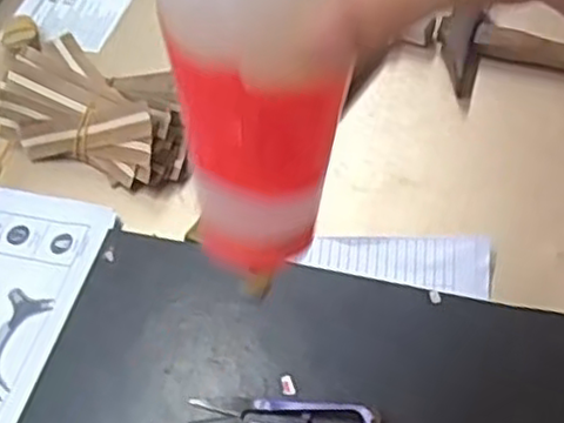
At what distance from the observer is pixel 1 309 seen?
511 millimetres

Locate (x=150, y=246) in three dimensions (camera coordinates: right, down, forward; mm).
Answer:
(-82, 22, 503)

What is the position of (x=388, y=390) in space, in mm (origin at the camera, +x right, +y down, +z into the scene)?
(57, 96, 422)

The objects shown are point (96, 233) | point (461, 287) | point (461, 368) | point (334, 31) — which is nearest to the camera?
point (334, 31)

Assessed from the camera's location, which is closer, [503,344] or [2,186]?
[503,344]

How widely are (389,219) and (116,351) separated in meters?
0.191

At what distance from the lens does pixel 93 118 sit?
56.1cm

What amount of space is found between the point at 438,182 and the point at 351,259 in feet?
0.281

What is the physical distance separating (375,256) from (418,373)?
0.314 feet

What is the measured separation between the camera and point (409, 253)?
49.2 cm

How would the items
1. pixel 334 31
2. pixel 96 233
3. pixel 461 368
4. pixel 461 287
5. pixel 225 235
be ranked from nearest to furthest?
1. pixel 334 31
2. pixel 225 235
3. pixel 461 368
4. pixel 461 287
5. pixel 96 233

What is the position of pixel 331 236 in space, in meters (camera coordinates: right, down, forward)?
(0.032, 0.016, 0.509)

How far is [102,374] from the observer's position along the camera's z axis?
0.450 meters

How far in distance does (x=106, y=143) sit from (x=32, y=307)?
12.4 centimetres

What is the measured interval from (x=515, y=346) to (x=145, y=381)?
20.5 centimetres

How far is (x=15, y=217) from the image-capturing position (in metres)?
0.554

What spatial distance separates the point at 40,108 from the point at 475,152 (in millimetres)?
306

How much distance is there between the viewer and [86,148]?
22.24 inches

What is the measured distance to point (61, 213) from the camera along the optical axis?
552mm

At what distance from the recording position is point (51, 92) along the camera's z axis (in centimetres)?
56.4

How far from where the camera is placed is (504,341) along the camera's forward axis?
425 mm

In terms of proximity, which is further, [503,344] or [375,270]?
[375,270]

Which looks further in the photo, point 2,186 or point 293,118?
point 2,186
